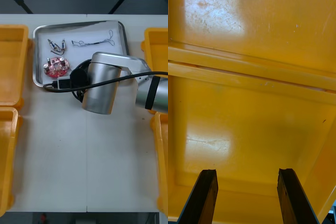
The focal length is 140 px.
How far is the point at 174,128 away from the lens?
0.876ft

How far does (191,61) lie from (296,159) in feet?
0.893

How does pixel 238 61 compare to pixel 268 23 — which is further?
pixel 268 23

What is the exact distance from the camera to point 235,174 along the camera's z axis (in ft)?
1.013

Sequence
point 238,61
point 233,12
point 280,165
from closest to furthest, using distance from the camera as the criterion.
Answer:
1. point 238,61
2. point 233,12
3. point 280,165

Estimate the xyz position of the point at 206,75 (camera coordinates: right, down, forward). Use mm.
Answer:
(-51, -40, 166)

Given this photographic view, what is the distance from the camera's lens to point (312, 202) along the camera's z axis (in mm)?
287

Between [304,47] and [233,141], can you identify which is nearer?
[304,47]

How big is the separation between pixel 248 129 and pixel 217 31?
17.5 cm

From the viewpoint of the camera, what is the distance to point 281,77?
166mm

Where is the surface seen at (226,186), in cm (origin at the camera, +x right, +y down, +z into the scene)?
(-5.3, 18.4, 32.2)

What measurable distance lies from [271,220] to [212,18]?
40.4 centimetres

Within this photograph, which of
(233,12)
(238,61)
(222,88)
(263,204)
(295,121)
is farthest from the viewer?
(263,204)

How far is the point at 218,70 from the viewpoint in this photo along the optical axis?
16.5 cm

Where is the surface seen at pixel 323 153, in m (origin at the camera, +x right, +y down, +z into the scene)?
(0.152, 0.090, 0.275)

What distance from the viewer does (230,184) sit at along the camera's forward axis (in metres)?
0.320

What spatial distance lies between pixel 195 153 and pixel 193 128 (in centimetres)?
6.2

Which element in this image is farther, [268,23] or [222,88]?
[222,88]

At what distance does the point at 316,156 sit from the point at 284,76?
213mm

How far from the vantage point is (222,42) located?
8.28 inches

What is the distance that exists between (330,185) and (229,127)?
0.211 m

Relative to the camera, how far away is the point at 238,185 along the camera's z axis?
0.321 m

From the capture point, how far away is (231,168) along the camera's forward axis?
0.994 feet
